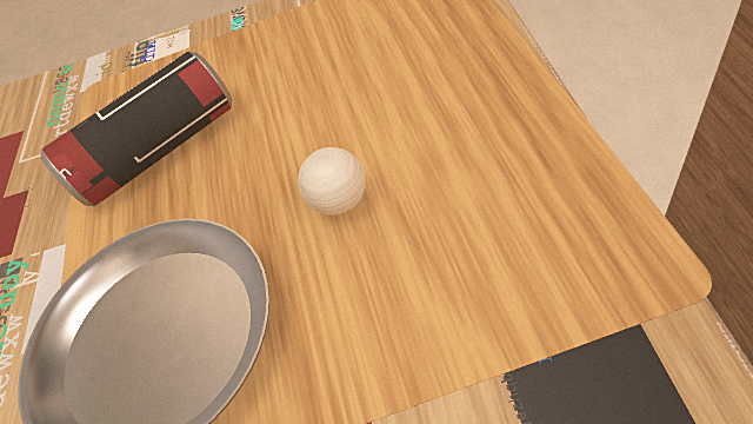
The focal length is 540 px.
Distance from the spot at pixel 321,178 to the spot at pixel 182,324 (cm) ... 12.1 centimeters
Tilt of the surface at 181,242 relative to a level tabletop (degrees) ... 33°
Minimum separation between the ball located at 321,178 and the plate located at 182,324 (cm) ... 4.3 centimeters
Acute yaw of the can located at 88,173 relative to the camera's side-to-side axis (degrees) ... 41°
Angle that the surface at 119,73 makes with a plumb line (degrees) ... 88°
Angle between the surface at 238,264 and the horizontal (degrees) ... 30°
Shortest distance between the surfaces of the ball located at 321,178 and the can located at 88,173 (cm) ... 11.0 centimeters
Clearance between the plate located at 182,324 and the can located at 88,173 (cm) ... 5.0 centimeters
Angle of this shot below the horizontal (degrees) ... 52°
